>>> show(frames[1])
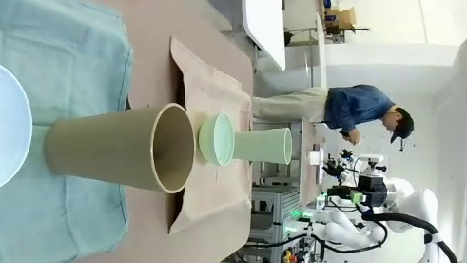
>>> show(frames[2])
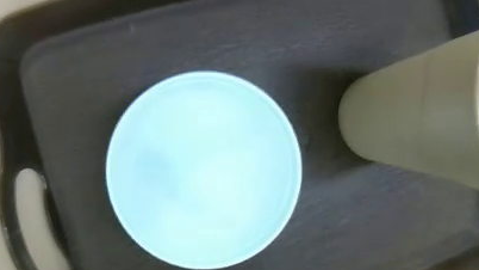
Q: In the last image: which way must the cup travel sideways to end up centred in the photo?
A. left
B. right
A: A.
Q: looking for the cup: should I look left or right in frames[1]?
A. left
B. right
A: A.
